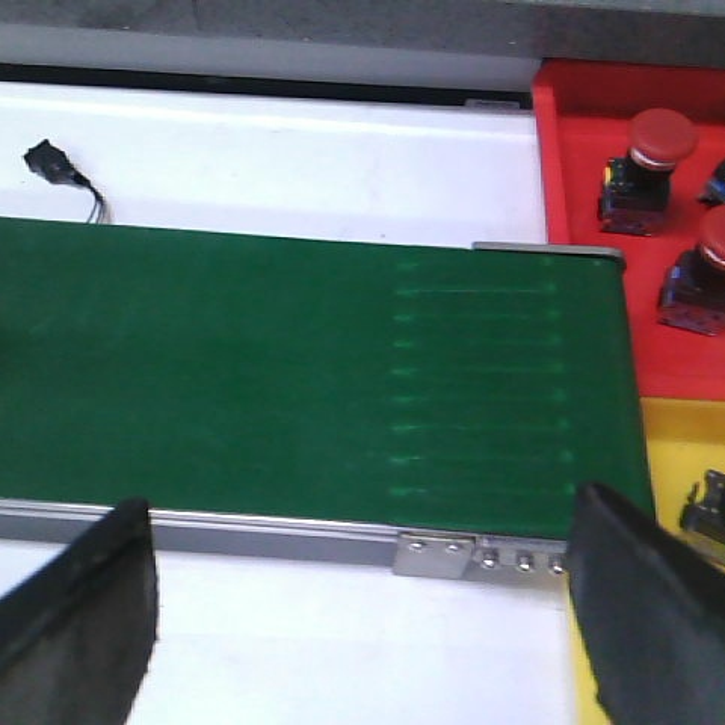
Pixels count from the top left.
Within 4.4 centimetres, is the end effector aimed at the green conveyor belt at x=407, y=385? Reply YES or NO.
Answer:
NO
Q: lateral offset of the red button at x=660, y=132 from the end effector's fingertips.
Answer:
16.7 centimetres right
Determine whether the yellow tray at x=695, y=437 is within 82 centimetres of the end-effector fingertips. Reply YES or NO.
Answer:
YES
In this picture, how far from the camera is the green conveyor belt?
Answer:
approximately 34.7 centimetres
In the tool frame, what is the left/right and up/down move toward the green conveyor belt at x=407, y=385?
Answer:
2.2 centimetres right; 6.8 centimetres down
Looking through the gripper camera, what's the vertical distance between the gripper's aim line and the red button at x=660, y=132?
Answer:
3.7 centimetres up
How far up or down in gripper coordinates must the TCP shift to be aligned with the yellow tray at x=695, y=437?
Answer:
11.6 centimetres down
